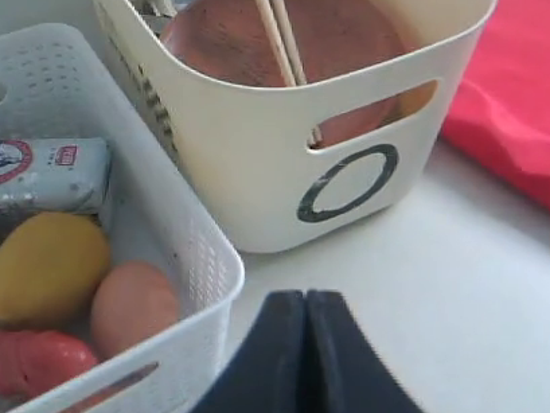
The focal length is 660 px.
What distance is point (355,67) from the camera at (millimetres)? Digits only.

378

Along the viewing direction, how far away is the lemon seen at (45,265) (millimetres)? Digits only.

332

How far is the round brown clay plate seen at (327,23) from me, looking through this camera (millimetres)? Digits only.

396

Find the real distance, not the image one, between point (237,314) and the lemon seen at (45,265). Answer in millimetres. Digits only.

105

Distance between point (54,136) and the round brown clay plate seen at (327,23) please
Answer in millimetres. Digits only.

186

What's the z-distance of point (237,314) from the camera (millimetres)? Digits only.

374

